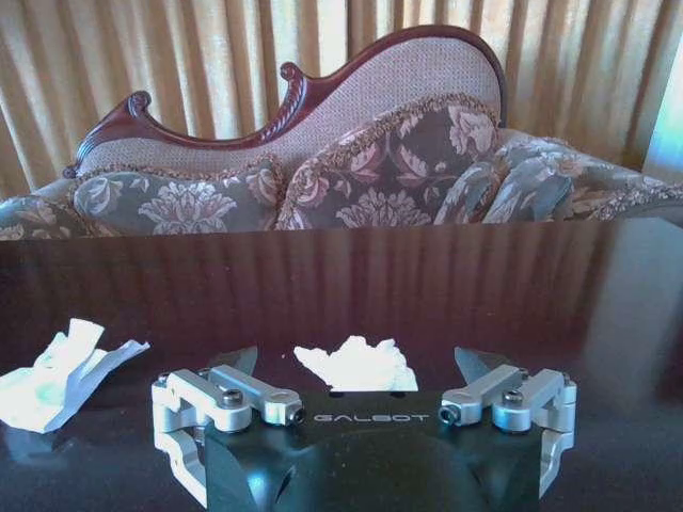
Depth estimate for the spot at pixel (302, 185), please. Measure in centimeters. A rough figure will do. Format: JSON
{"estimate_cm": 138}
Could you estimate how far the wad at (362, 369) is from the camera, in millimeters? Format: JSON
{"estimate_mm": 246}
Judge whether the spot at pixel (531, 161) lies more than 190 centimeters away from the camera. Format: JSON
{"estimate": false}
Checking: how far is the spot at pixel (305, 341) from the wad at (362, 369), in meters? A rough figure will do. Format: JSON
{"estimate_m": 0.08}
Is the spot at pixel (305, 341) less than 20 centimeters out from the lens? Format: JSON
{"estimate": false}
